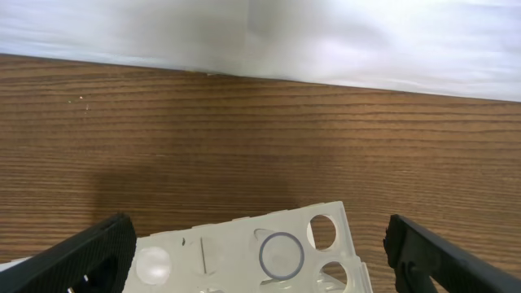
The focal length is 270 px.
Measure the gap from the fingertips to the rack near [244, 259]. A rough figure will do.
My estimate: 2 in.
